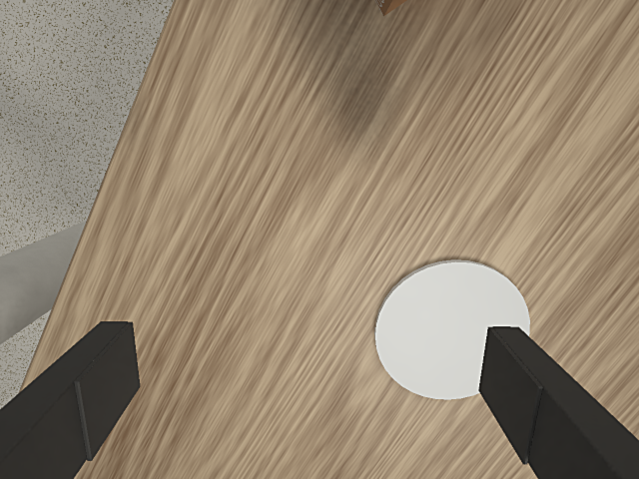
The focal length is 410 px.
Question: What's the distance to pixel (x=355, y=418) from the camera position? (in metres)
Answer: 0.267 m

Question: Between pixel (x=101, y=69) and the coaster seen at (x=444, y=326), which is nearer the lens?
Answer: the coaster seen at (x=444, y=326)

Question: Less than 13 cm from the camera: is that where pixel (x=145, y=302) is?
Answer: no

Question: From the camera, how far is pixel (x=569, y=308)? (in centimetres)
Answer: 24.3 cm

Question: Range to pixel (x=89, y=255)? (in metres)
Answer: 0.239 m

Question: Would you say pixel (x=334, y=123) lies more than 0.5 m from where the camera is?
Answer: no

